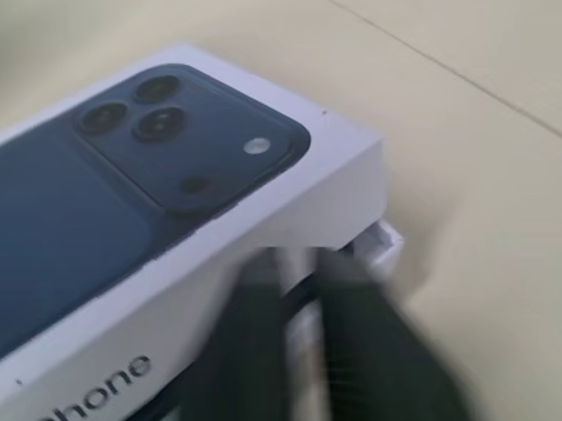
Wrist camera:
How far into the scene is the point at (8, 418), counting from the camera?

around 9 cm

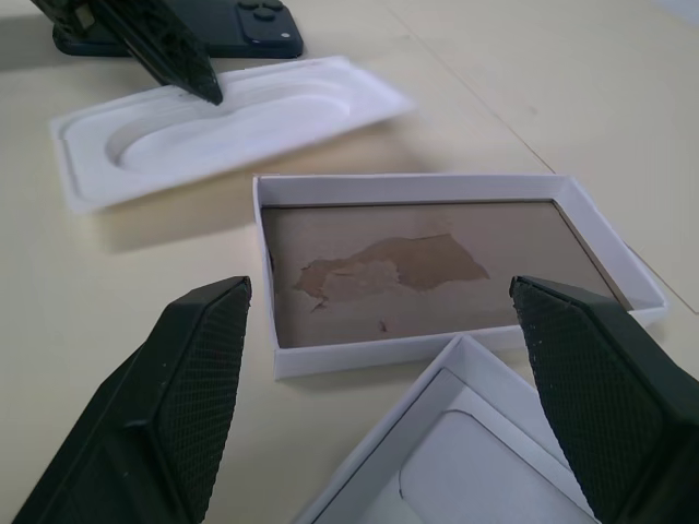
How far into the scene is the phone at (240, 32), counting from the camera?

around 31 cm

